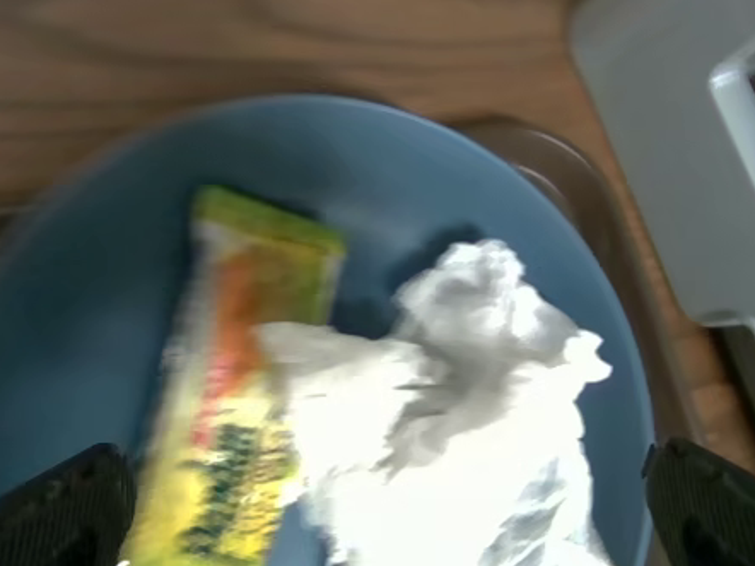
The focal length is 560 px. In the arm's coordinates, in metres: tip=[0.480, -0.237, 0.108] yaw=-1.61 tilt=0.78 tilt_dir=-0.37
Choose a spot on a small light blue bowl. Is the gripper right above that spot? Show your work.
Small light blue bowl: pixel (48, 377)
Going straight down, the gripper lands at: (304, 452)
Error right in the image ≈ -0.073 m
Error up in the image ≈ 0.020 m
Image right, in the arm's axes = (cos(yaw), sin(yaw)) = (cos(-1.61), sin(-1.61)) = (-0.039, -0.999)
Image up, in the arm's axes = (-sin(yaw), cos(yaw)) = (0.999, -0.039)
Move = error right × image right + error up × image up = -0.073 × (-0.039, -0.999) + 0.020 × (0.999, -0.039) = (0.023, 0.072) m
Target = tip + move = (0.480, -0.237) + (0.023, 0.072) = (0.503, -0.165) m
Distance to move = √(0.023² + 0.072²) = 0.076 m
Lined up (within 0.02 m)? 0.076 ≥ 0.02, so no
